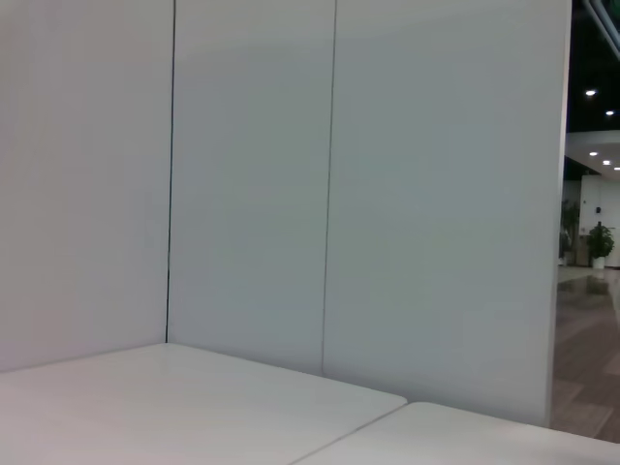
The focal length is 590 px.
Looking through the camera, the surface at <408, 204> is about 0.980 m away.
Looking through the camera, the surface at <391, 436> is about 0.784 m away.
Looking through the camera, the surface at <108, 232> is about 1.162 m away.
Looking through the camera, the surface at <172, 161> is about 1.265 m away.
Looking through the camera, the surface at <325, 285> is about 1.073 m away.
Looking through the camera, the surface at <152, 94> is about 1.217 m away.
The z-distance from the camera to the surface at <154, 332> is 1.268 m.
